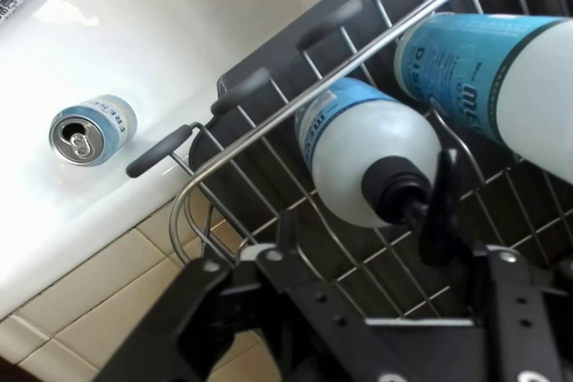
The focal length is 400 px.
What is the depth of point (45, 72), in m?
0.481
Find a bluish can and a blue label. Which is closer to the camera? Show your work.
Bluish can: pixel (92, 129), depth ~ 40.8 cm
Blue label: pixel (349, 94), depth ~ 22.2 cm
Comparison: 22.2 < 40.8
Answer: blue label
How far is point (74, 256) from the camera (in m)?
0.377
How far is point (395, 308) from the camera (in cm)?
39.9
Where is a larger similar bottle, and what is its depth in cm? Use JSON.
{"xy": [548, 96], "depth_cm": 15.6}
